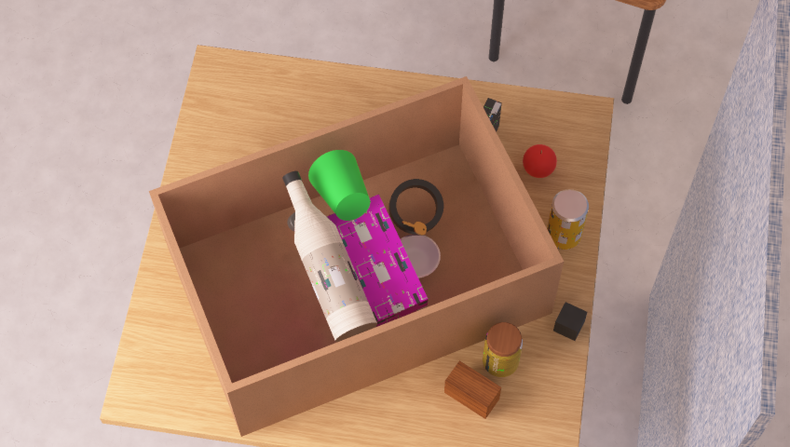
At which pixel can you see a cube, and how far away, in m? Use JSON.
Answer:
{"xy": [570, 321], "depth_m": 2.544}

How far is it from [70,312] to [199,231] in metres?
1.075

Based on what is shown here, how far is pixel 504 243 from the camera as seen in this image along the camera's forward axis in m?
2.660

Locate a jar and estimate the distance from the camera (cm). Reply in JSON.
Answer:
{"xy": [502, 349], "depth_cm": 244.9}

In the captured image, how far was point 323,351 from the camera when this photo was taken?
2332 millimetres

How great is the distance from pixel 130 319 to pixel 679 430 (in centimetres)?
105.9

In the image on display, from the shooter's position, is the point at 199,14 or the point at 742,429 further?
the point at 199,14

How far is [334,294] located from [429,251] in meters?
0.321

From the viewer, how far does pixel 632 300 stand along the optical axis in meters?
3.593

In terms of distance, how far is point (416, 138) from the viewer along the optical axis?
2.667 meters

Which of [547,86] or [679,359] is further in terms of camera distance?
[547,86]

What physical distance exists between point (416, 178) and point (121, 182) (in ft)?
4.202

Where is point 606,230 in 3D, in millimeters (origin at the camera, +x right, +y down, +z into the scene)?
(543, 18, 3682)

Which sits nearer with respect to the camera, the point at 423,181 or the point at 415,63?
the point at 423,181

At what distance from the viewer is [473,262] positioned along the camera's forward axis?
2.643 meters

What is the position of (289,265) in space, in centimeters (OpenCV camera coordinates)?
(-19.5, 7.8, 264.2)

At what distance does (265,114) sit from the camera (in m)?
2.794

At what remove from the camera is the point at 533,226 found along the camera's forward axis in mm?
2459

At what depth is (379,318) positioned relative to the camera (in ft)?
8.001
